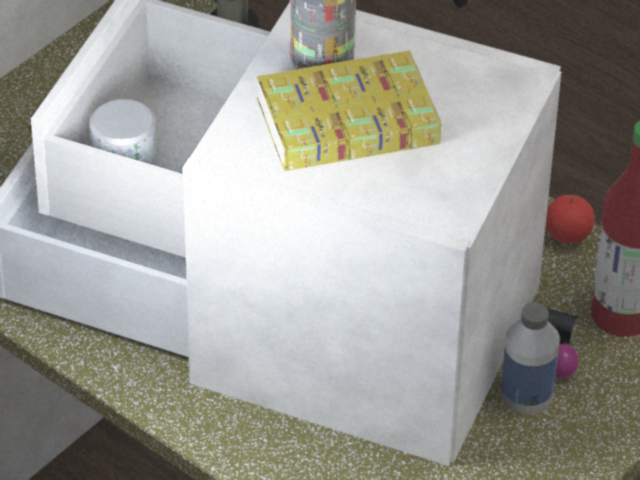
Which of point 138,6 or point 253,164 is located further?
point 138,6

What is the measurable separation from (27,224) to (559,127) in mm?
1618

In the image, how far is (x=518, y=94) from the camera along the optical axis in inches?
118.23

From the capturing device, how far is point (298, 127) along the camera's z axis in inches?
114.72

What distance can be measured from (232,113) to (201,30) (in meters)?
0.224

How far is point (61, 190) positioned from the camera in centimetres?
305.7

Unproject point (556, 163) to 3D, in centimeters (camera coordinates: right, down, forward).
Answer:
(39.5, -12.8, 457.2)

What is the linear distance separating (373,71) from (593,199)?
1.590 metres

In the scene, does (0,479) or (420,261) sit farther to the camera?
(0,479)

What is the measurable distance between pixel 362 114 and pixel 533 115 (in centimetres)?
19.4

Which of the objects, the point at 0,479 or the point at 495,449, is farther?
the point at 0,479

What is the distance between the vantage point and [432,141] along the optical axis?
2940 millimetres

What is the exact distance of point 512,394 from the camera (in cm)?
312.2

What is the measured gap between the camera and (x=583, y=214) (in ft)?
10.807

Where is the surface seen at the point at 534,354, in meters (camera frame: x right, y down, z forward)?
(0.240, 0.128, 3.066)

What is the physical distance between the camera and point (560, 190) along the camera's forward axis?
4.527 m

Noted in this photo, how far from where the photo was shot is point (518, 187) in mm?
2987
